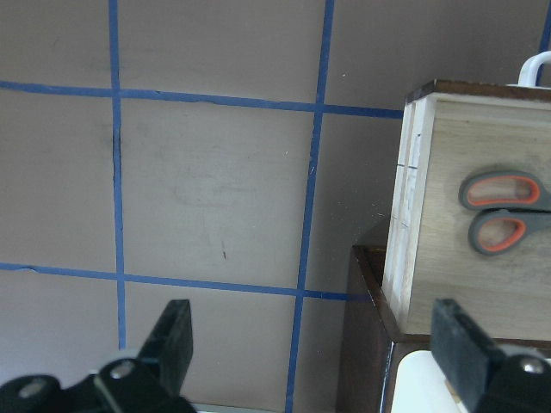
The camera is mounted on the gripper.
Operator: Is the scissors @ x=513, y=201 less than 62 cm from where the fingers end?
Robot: yes
